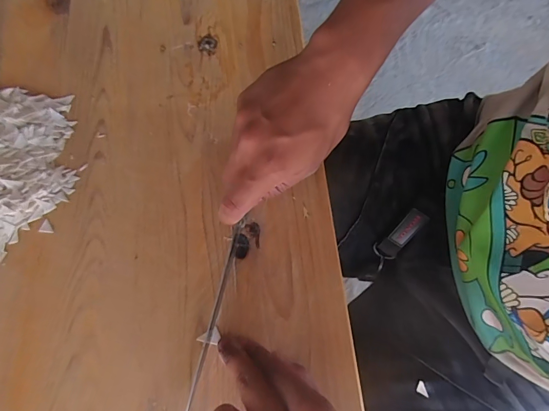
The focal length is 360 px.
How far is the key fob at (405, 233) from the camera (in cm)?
44.0
